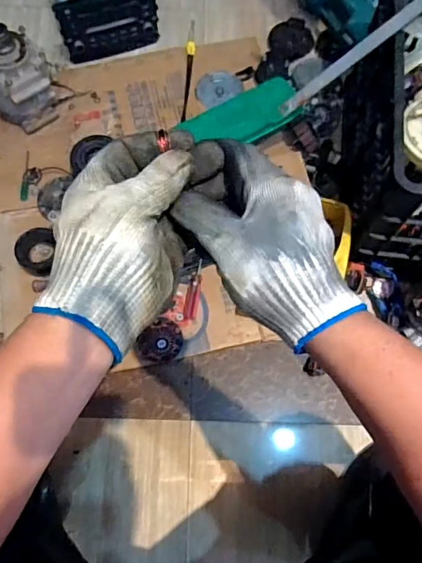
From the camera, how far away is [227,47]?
3.678ft

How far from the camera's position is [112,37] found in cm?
107.8

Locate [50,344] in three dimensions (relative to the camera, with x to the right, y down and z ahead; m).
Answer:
(-0.091, 0.036, 0.254)

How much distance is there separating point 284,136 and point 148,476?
733 millimetres

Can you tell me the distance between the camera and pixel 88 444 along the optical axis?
2.467 ft

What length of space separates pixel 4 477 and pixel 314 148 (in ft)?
2.877

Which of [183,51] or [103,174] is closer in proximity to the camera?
[103,174]

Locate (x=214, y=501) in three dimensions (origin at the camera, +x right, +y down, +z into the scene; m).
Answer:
(0.006, 0.369, 0.729)

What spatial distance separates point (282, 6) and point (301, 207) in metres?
1.082

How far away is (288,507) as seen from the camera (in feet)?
2.351

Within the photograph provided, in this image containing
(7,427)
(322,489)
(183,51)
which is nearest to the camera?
(7,427)

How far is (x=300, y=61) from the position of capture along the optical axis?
108.2 centimetres

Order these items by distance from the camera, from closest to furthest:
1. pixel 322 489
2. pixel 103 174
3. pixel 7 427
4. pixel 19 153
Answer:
pixel 7 427, pixel 103 174, pixel 322 489, pixel 19 153

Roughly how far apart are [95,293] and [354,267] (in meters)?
0.694

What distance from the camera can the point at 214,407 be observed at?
79.3 cm

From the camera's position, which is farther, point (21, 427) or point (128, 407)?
point (128, 407)

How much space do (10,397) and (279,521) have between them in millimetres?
612

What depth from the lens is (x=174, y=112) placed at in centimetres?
102.7

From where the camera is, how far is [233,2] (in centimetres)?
118.5

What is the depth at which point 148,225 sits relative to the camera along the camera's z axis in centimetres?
26.8

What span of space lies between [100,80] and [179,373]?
69.1cm

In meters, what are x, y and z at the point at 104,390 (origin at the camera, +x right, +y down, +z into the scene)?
(-0.188, 0.194, 0.785)

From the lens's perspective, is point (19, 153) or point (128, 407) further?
point (19, 153)
